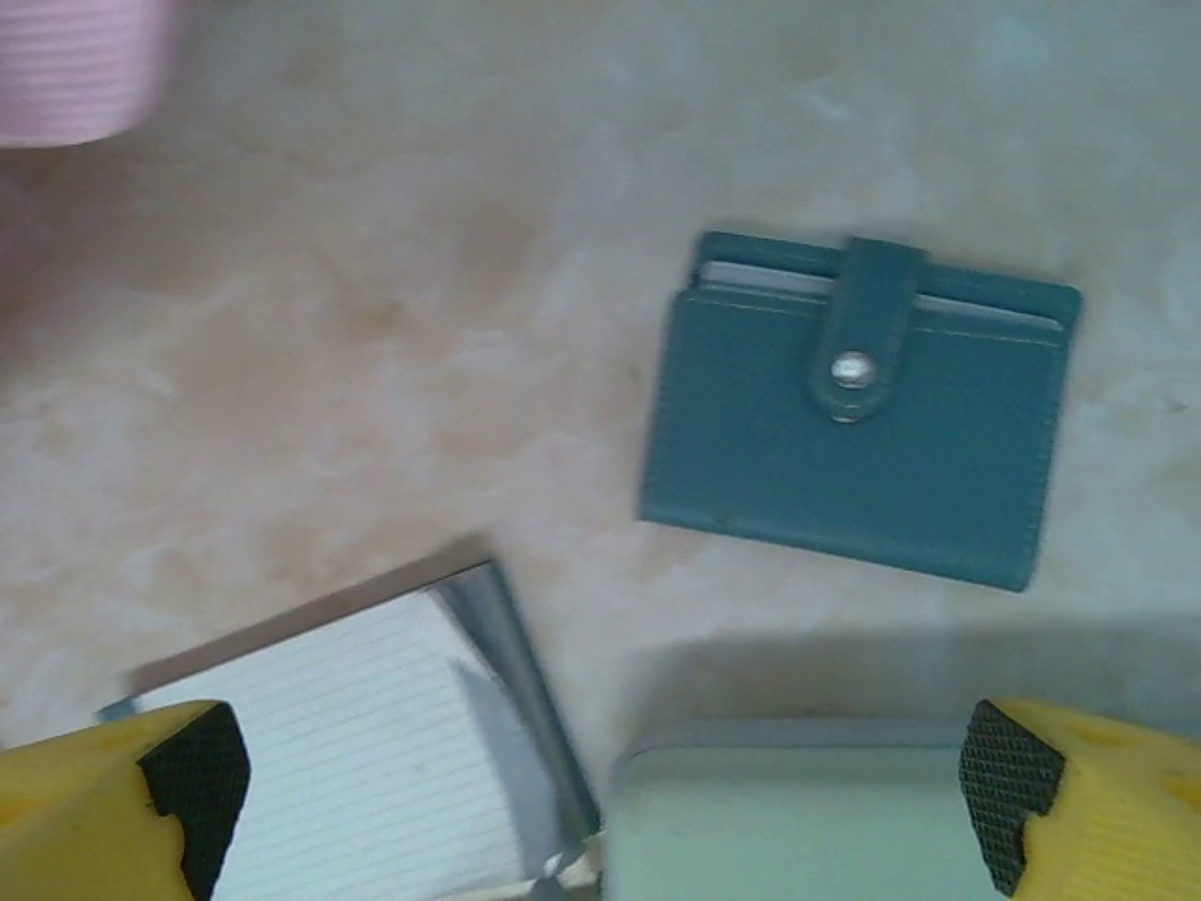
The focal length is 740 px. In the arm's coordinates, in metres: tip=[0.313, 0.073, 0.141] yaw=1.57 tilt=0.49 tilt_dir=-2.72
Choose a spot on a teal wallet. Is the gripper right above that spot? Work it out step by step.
Teal wallet: at (854, 423)
Where the gripper would land: (694, 571)
Gap right in the picture ≈ 0.044 m
Gap up in the picture ≈ 0.043 m
Picture right, in the arm's axes = (cos(yaw), sin(yaw)) = (cos(1.57), sin(1.57)) = (0.001, 1.000)
Picture up, in the arm's axes = (-sin(yaw), cos(yaw)) = (-1.000, 0.001)
Move = gap right × picture right + gap up × picture up = 0.044 × (0.001, 1.000) + 0.043 × (-1.000, 0.001) = (-0.043, 0.044) m
New position = tip + move = (0.313, 0.073) + (-0.043, 0.044) = (0.270, 0.117) m
Length of the move = √((-0.043)² + 0.044²) = 0.062 m
Lined up (within 0.02 m)? 0.062 ≥ 0.02, so no
